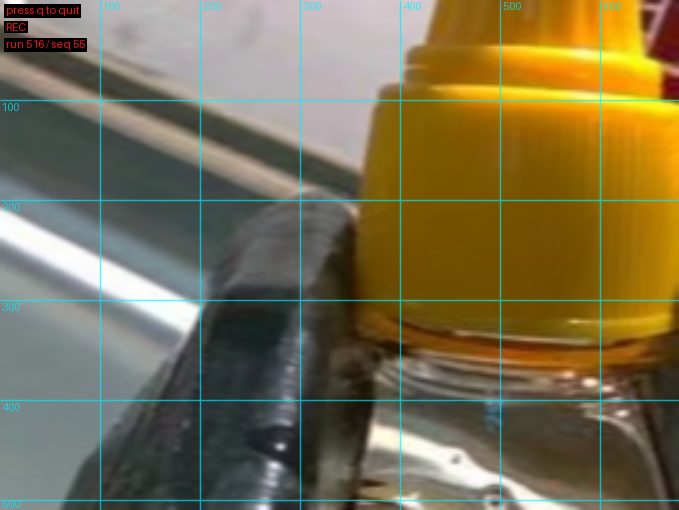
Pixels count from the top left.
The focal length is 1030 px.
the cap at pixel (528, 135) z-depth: 71 mm
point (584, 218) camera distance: 72 mm
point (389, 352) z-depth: 82 mm
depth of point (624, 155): 73 mm
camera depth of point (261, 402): 70 mm
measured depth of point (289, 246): 89 mm
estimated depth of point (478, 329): 75 mm
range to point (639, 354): 78 mm
